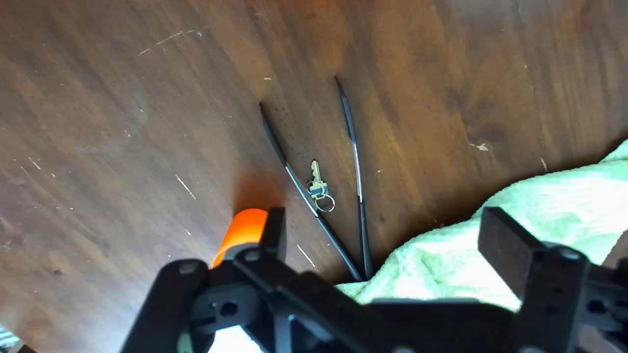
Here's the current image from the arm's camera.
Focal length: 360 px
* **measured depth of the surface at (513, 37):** 36.9 cm
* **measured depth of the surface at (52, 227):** 43.6 cm
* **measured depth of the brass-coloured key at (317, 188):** 43.2 cm
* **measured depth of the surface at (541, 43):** 37.3 cm
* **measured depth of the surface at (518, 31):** 36.6 cm
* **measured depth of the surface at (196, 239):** 45.9 cm
